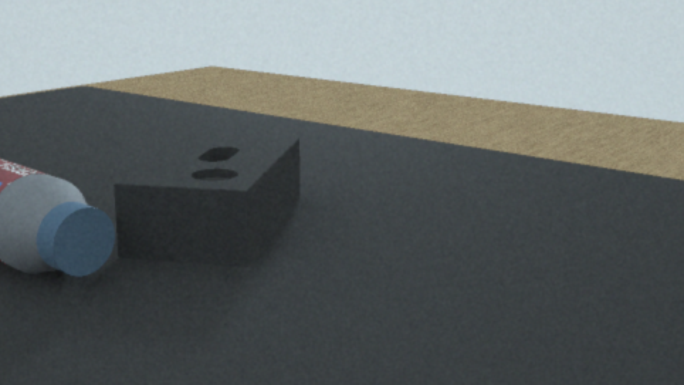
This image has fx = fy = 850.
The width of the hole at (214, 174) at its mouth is 1 in.
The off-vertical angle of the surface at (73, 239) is 0 degrees.
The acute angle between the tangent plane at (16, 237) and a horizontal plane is 87 degrees.
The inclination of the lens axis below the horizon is 16 degrees.
